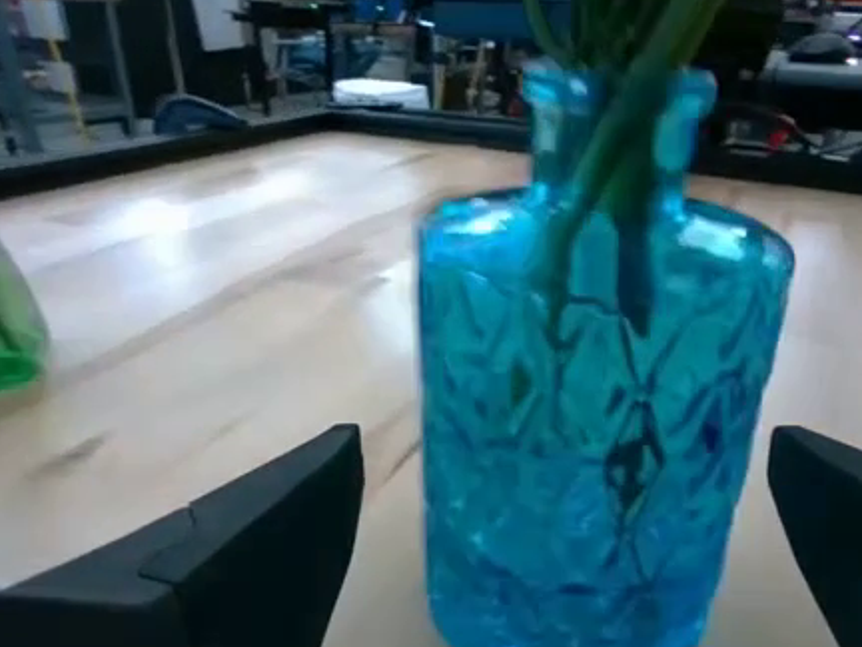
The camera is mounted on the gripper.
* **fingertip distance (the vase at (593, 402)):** 16 mm
